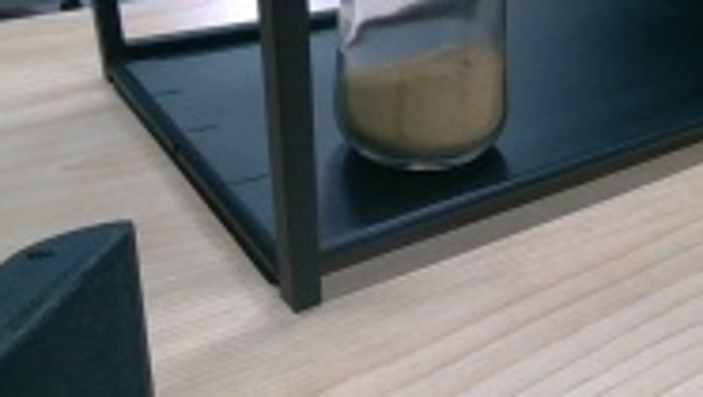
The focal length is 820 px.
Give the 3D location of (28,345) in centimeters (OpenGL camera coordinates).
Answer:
(-2.7, -1.3, -7.3)

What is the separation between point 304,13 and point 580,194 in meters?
0.168

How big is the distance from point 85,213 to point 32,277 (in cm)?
25.9

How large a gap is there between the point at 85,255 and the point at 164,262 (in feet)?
0.722

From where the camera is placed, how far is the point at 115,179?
1.156 ft

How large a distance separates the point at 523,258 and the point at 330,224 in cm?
7.2

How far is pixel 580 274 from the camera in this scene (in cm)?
29.2

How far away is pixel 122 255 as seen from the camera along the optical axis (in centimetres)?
9.0

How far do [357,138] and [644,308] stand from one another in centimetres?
12.9

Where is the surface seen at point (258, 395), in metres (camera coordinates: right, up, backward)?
(-0.027, -0.058, -0.244)

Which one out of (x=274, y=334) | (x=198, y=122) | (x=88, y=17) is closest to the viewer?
(x=274, y=334)

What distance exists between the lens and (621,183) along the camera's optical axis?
13.70 inches

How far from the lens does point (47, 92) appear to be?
16.75 inches

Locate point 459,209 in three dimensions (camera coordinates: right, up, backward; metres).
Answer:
(0.041, -0.004, -0.310)

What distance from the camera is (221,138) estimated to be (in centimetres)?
35.8

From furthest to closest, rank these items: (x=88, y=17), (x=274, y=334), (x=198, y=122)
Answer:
1. (x=88, y=17)
2. (x=198, y=122)
3. (x=274, y=334)

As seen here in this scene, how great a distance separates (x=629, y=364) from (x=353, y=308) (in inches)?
3.61

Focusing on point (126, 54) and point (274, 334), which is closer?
point (274, 334)

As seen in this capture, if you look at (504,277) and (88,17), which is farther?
(88,17)

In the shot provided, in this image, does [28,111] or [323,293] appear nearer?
[323,293]

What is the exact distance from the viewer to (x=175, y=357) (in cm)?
25.7

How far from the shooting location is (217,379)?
0.249 m

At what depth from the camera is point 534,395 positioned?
24.1cm
